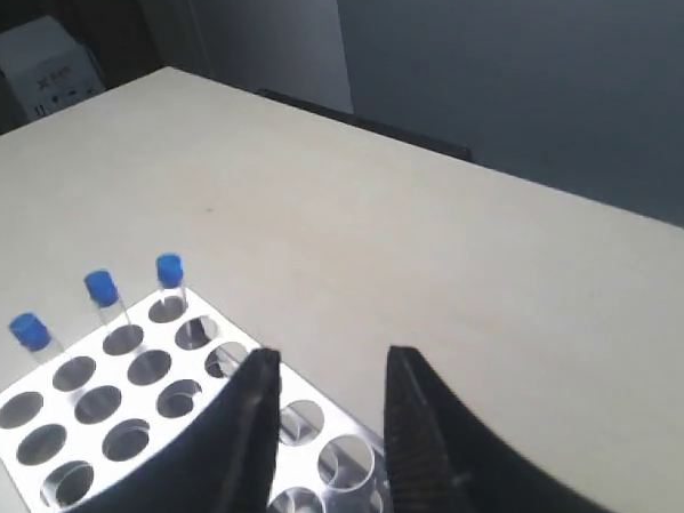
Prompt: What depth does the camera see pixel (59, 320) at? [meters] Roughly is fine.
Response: 0.43 m or so.

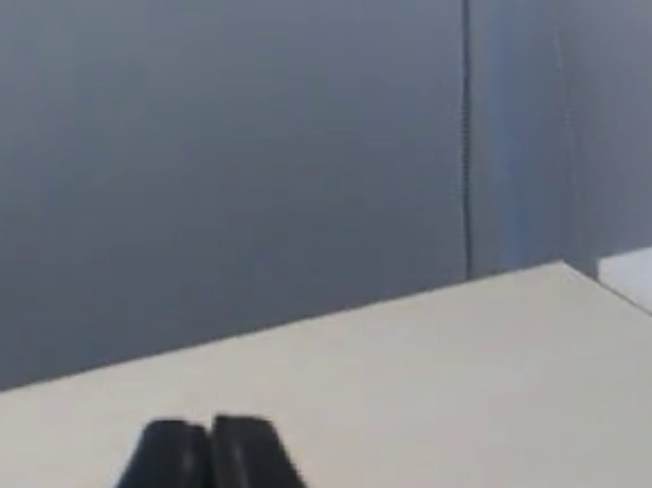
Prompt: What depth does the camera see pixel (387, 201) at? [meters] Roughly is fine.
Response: 0.95 m or so.

